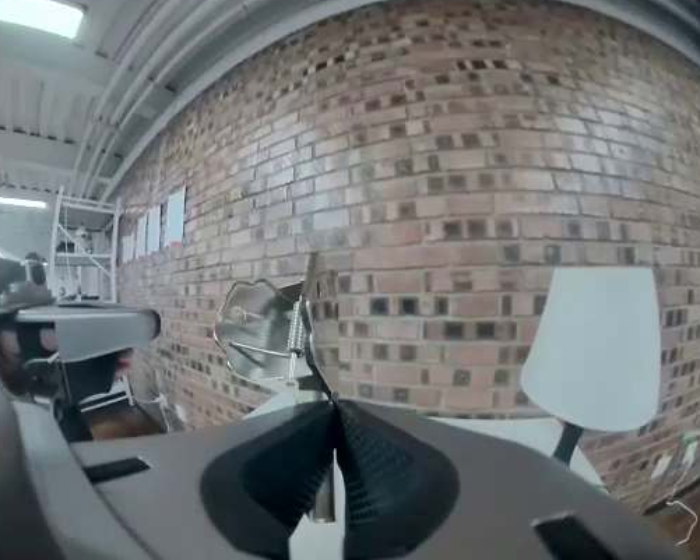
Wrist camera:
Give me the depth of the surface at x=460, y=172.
Approximately 0.454 m
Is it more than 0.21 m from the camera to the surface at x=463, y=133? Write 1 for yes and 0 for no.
1
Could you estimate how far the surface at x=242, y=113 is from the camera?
Approximately 0.702 m
